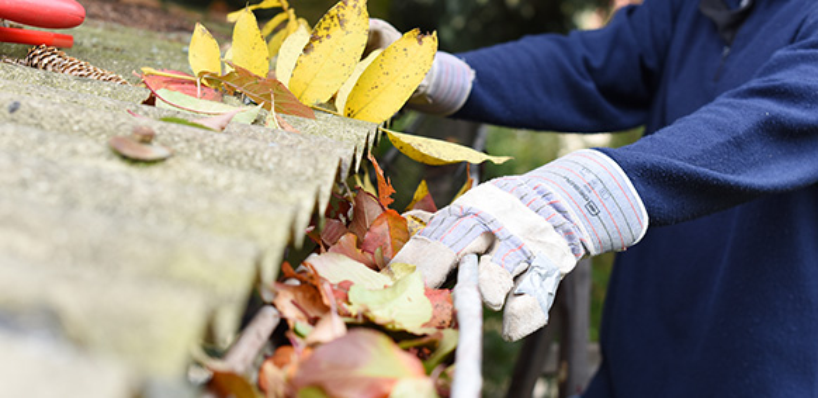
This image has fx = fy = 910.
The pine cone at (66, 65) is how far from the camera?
96.0 cm.
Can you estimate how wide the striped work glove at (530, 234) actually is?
13.9 cm.
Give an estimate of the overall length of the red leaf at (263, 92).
11.5 cm.
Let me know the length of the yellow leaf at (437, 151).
13.4 cm.
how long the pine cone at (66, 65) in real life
11.2 cm.
